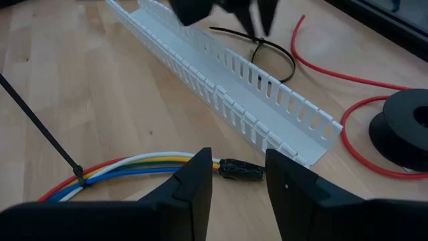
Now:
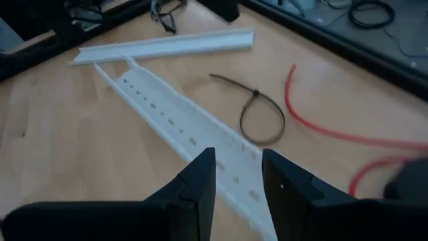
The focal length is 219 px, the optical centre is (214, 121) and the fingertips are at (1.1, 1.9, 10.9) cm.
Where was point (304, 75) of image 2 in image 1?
[311, 26]
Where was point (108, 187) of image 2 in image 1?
[118, 115]
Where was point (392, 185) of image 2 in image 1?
[382, 116]
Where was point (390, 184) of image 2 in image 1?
[380, 114]
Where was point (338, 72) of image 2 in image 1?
[342, 25]
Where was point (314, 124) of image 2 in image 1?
[319, 67]
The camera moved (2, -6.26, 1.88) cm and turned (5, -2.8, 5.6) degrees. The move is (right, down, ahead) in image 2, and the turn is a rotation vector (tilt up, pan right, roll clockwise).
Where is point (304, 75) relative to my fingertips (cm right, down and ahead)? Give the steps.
Same point in image 1: (311, 26)
Lens distortion: small
Corrected for the turn = (311, 26) rotated by (-5, 2.8, -5.6) degrees = (312, 37)
Shift in y = 37 − 75 = -38 px
Pixels from centre = 37 − 121 = -84 px
Depth = (focal length × move down − pixels from centre × move ahead) ÷ shift = (219 × (-6.26) − (-84) × 1.88) ÷ (-38) = (-1370.94 − (-157.92)) ÷ (-38) = -1213.02 ÷ (-38) = 31.9 cm
Right of the camera = (x − centre x) × depth ÷ focal length = (304 − 214) × 31.9 ÷ 219 = 13.1 cm
Down from the camera = (y − centre y) × depth ÷ focal length = (75 − 121) × 31.9 ÷ 219 = -6.7 cm
From the fingertips = (right, down, depth) − fingertips = (13.1, -6.7, 31.9) − (1.1, 1.9, 10.9) = (12.0, -8.6, 21.0) cm
Between the fingers? no
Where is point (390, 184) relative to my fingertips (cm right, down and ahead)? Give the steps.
Same point in image 1: (380, 114)
Lens distortion: small
Corrected for the turn = (380, 114) rotated by (-5, 2.8, -5.6) degrees = (396, 116)
Shift in y = 116 − 184 = -68 px
Pixels from centre = 116 − 121 = -5 px
Depth = (focal length × move down − pixels from centre × move ahead) ÷ shift = (219 × (-6.26) − (-5) × 1.88) ÷ (-68) = (-1370.94 − (-9.4)) ÷ (-68) = -1361.54 ÷ (-68) = 20.0 cm
Right of the camera ≈ 16.4 cm
Down from the camera ≈ 5.8 cm
From the fingertips = (right, down, depth) − fingertips = (16.4, 5.8, 20.0) − (1.1, 1.9, 10.9) = (15.3, 3.9, 9.1) cm
Between the fingers? no
